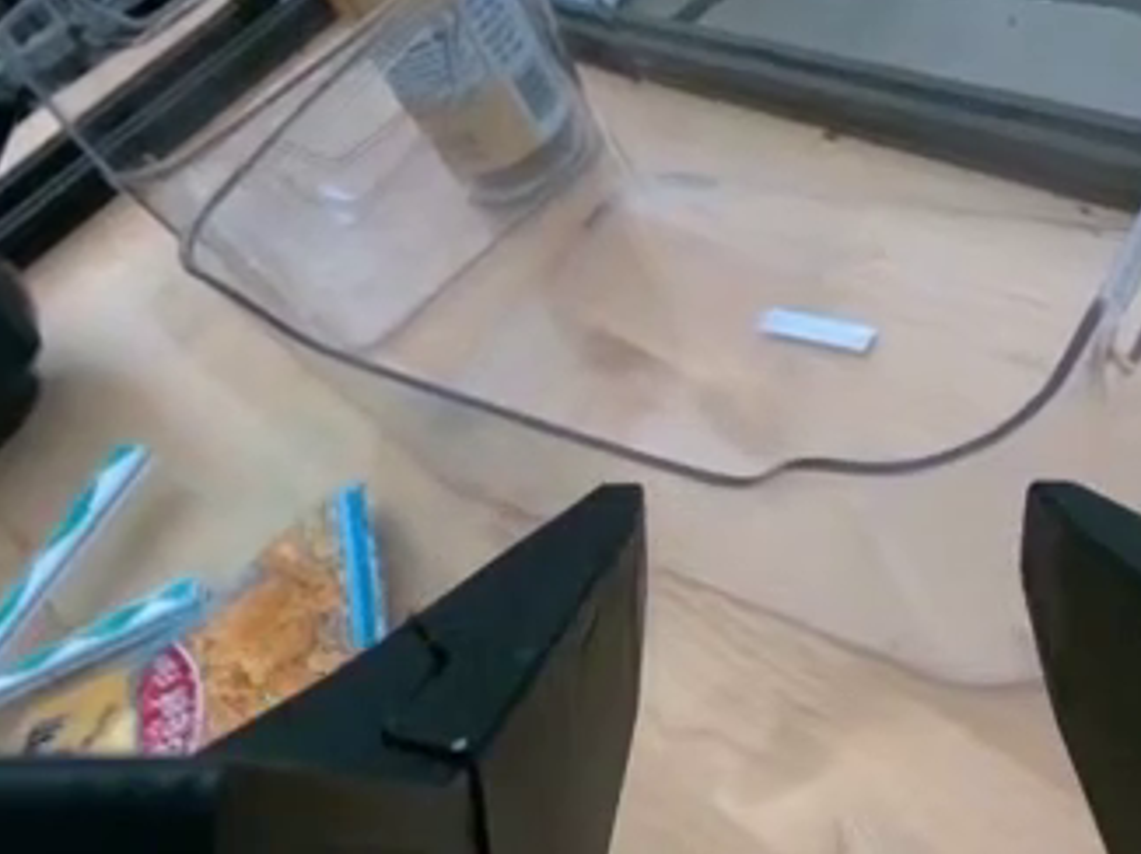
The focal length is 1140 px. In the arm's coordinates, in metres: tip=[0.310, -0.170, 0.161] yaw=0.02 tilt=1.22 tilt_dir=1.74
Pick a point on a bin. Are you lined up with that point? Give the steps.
Bin: pixel (719, 222)
Spot straight below the gripper: below the picture
Gap right in the picture ≈ -0.069 m
Gap up in the picture ≈ 0.255 m
Picture right, in the arm's axes = (cos(yaw), sin(yaw)) = (cos(0.02), sin(0.02)) = (1.000, 0.020)
Picture up, in the arm's axes = (-sin(yaw), cos(yaw)) = (-0.020, 1.000)
Move = gap right × picture right + gap up × picture up = -0.069 × (1.000, 0.020) + 0.255 × (-0.020, 1.000) = (-0.074, 0.254) m
Target = tip + move = (0.310, -0.170) + (-0.074, 0.254) = (0.236, 0.084) m
Distance to move = √((-0.074)² + 0.254²) = 0.265 m
Lined up (within 0.02 m)? 0.265 ≥ 0.02, so no
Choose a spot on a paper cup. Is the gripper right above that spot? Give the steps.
Paper cup: pixel (439, 29)
Spot straight below the gripper: below the picture
Gap right in the picture ≈ -0.137 m
Gap up in the picture ≈ 0.290 m
Picture right, in the arm's axes = (cos(yaw), sin(yaw)) = (cos(0.02), sin(0.02)) = (1.000, 0.020)
Picture up, in the arm's axes = (-sin(yaw), cos(yaw)) = (-0.020, 1.000)
Move = gap right × picture right + gap up × picture up = -0.137 × (1.000, 0.020) + 0.290 × (-0.020, 1.000) = (-0.143, 0.287) m
Target = tip + move = (0.310, -0.170) + (-0.143, 0.287) = (0.167, 0.117) m
Distance to move = √((-0.143)² + 0.287²) = 0.321 m
Lined up (within 0.02 m)? 0.321 ≥ 0.02, so no
